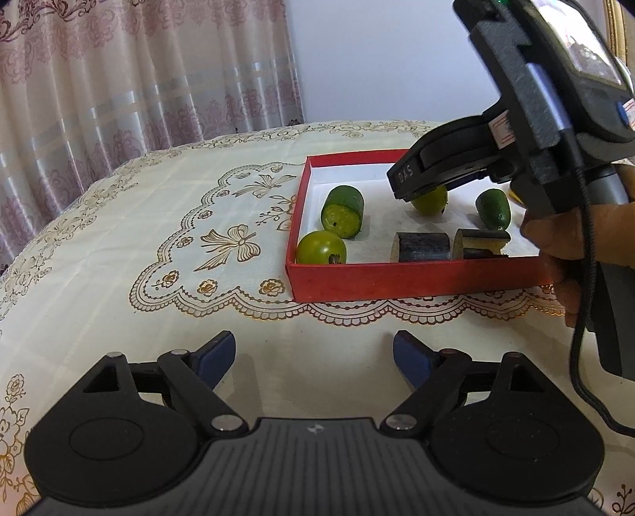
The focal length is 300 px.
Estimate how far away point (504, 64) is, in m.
0.07
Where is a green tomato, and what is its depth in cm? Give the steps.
Location: (318, 248)
Edge pixels: (297, 247), (345, 247)
Span in pixels = 345 - 297 = 48 px
Physical span ~ 3.1 cm
Depth = focal length * physical span / span in pixels = 300 * 3.1 / 48 = 19.4 cm
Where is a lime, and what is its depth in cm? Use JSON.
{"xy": [431, 203], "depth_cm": 24.0}
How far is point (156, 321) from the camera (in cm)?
19.7
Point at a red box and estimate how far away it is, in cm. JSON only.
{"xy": [347, 282], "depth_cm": 17.9}
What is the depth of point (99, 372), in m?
0.07
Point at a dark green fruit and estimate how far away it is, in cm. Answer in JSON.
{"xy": [492, 205], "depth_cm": 21.9}
